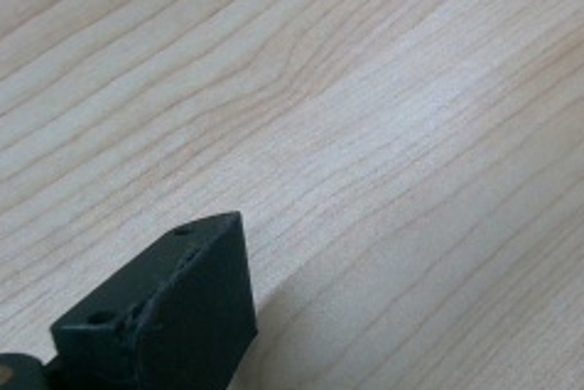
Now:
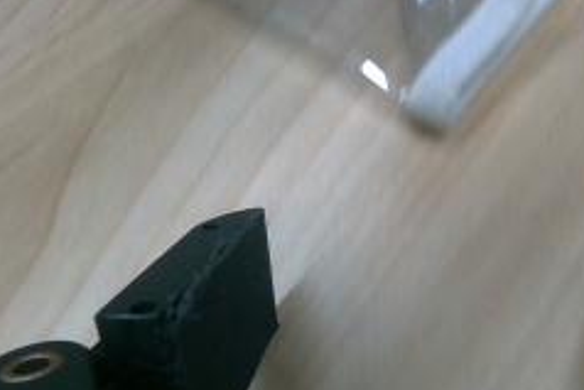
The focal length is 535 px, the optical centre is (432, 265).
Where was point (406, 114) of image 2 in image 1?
out of view
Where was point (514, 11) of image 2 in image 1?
out of view
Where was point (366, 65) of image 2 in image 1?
out of view
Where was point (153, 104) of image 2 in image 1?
out of view
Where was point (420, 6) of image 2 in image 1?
out of view
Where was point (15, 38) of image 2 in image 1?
out of view
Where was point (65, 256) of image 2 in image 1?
out of view
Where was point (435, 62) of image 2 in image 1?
out of view
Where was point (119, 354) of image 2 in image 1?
on the gripper
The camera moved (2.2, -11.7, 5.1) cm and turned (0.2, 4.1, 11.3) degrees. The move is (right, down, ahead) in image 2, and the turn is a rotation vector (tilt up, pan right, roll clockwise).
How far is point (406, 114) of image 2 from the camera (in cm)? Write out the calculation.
Same point in image 1: out of view, so can't triangulate
Depth ~ 12.3 cm
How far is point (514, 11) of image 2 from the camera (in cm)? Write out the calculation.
Same point in image 1: out of view, so can't triangulate
Depth ~ 13.5 cm
